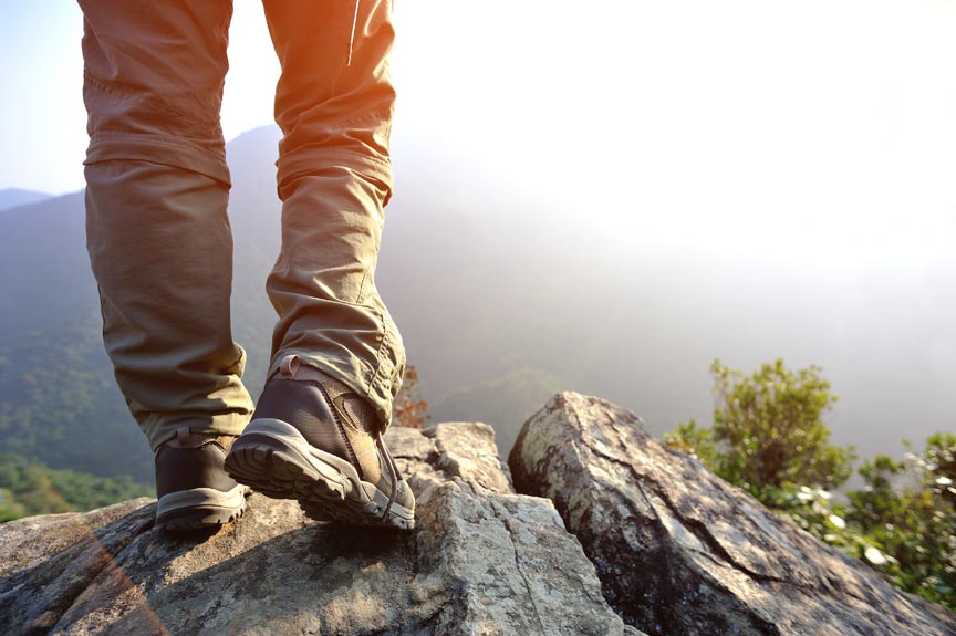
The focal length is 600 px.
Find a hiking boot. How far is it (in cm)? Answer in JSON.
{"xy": [321, 452], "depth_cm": 64.9}
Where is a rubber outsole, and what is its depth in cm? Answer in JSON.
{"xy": [310, 477], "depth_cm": 62.5}
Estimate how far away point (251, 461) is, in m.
0.617
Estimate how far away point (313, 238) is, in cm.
72.7
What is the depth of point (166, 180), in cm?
71.4
